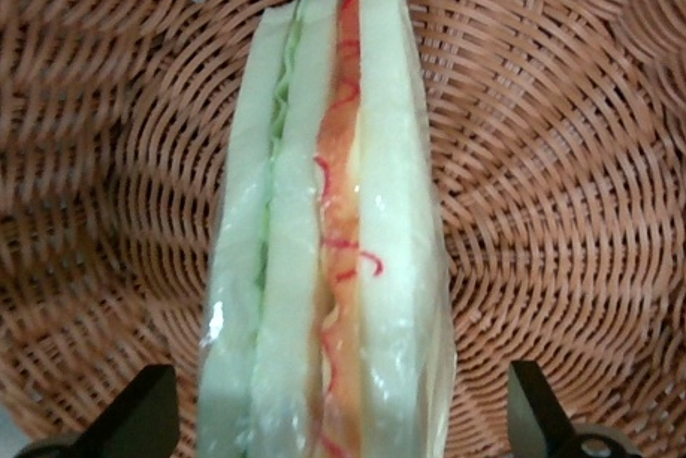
Question: Which side, right or left, should the arm veer to deliberately nudge the basket located at (653, 163)?
Answer: right

Question: If a grasp were aimed at the exact centre of this view, on which side of the gripper would the basket located at (653, 163) be, left or right?
Answer: right

